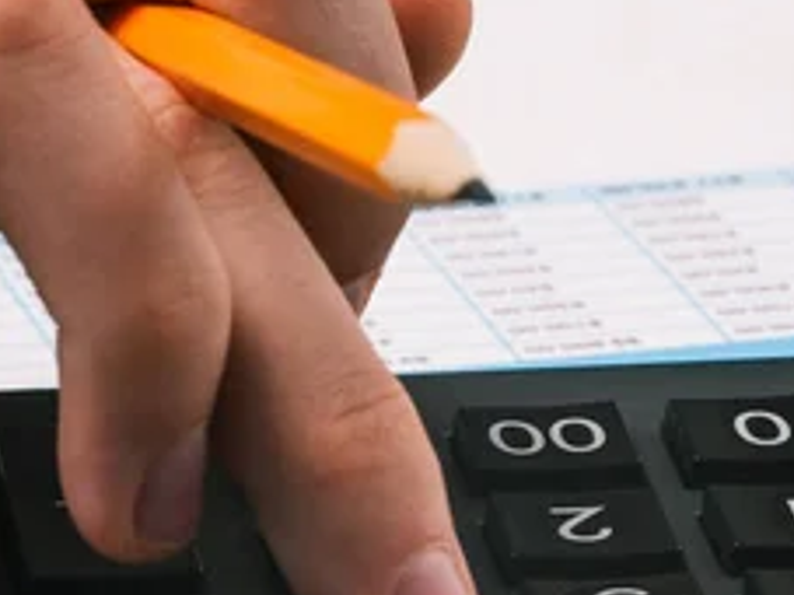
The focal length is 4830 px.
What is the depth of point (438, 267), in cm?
66.8
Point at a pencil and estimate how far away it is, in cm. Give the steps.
Position in the image: (302, 106)
Edge pixels: (110, 12), (491, 197)
Apparent span = sqrt((491 - 110)^2 + (197 - 12)^2) = 424 px
Actual span: about 4.2 cm
Distance from the camera = focal length * actual span / apparent span = 4830 * 4.2 / 424 = 47.8 cm
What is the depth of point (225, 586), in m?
0.509
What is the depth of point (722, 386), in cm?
55.4
